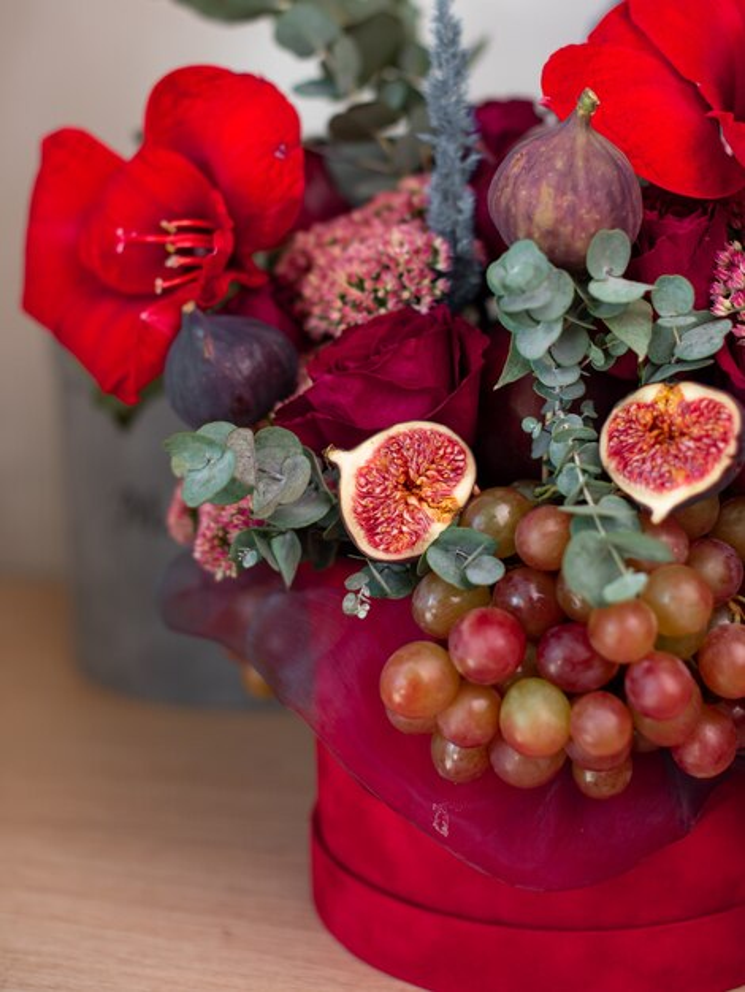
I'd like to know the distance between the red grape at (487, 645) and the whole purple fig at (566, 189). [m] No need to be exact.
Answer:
0.14
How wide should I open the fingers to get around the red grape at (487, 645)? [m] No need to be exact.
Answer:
0.02
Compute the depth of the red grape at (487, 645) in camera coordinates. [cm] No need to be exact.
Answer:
53
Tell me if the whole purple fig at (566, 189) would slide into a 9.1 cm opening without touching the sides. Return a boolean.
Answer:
True
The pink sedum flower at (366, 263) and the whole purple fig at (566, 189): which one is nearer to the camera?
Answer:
whole purple fig
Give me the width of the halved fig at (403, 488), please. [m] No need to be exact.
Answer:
0.05
